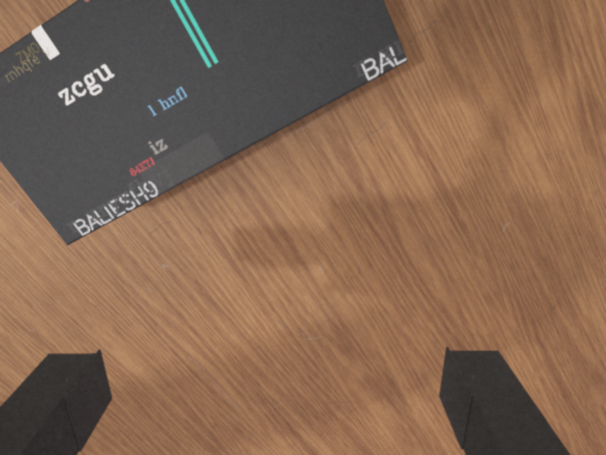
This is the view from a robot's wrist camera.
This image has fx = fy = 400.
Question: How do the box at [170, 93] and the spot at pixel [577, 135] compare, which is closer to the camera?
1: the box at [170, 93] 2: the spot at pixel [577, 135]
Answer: 1: the box at [170, 93]

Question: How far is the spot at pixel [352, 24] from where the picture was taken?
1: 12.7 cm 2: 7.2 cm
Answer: 1: 12.7 cm

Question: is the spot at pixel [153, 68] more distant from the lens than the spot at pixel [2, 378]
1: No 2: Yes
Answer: 1: No

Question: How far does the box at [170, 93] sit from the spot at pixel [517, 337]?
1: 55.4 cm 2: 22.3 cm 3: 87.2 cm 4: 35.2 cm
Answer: 2: 22.3 cm

